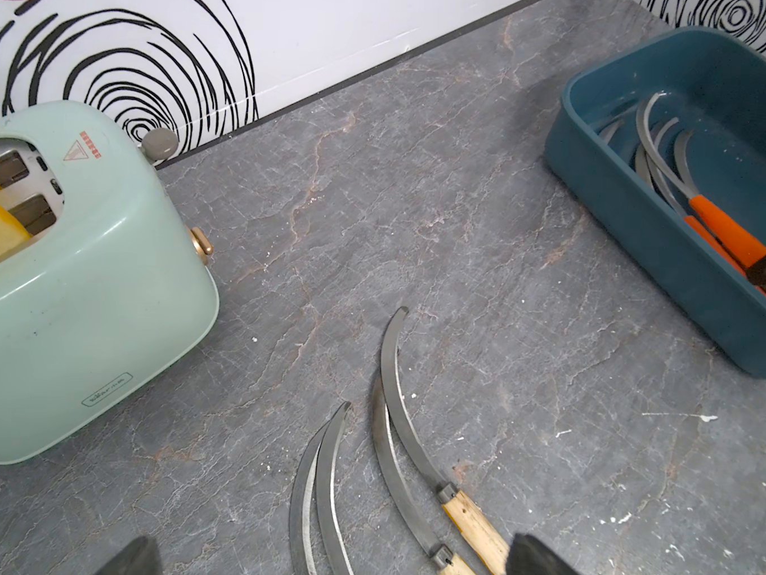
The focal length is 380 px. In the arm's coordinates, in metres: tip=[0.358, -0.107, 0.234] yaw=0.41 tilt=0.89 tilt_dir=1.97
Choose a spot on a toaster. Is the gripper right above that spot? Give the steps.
Toaster: at (14, 356)
Going straight down, the gripper lands at: (328, 527)
Offset right in the picture: about -0.185 m
Offset up in the picture: about 0.087 m
Picture right, in the arm's axes = (cos(yaw), sin(yaw)) = (cos(0.41), sin(0.41)) = (0.917, 0.399)
Picture up, in the arm's axes = (-sin(yaw), cos(yaw)) = (-0.399, 0.917)
Move = offset right * picture right + offset up * picture up = -0.185 * (0.917, 0.399) + 0.087 * (-0.399, 0.917) = (-0.204, 0.006) m
New position = tip + move = (0.358, -0.107) + (-0.204, 0.006) = (0.154, -0.101) m
Distance to move = sqrt((-0.204)^2 + 0.006^2) = 0.204 m
Lined up (within 0.02 m)? 0.204 >= 0.02, so no
